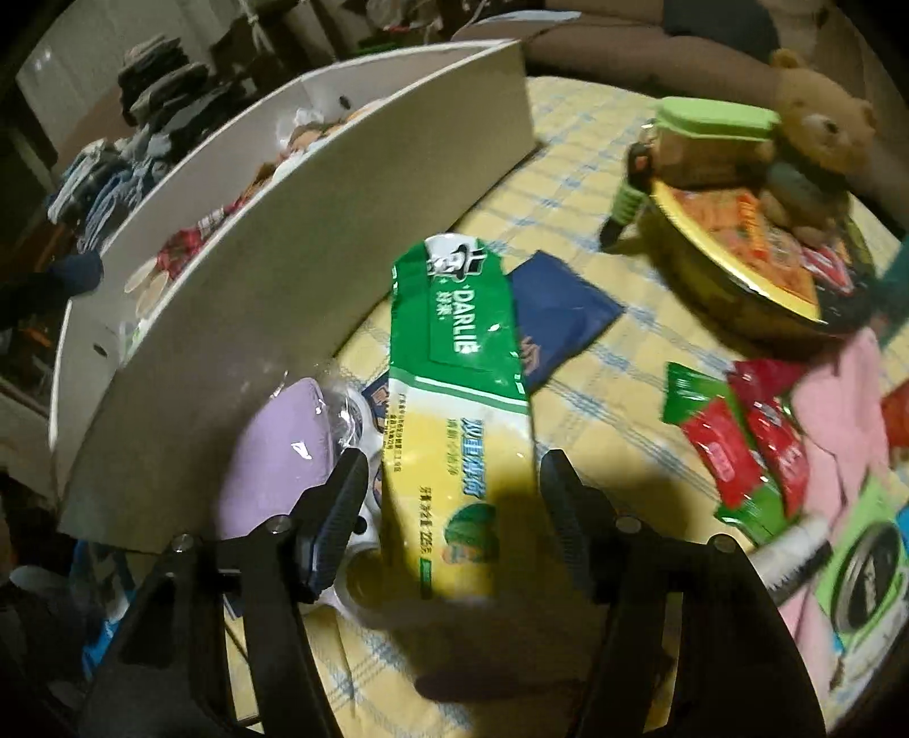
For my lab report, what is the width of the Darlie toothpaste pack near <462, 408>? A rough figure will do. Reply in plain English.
Approximately 2 inches.
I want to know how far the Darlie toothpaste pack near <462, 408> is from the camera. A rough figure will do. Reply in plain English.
Looks like 5 inches.
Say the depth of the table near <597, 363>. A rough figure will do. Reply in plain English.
About 6 inches from the camera.
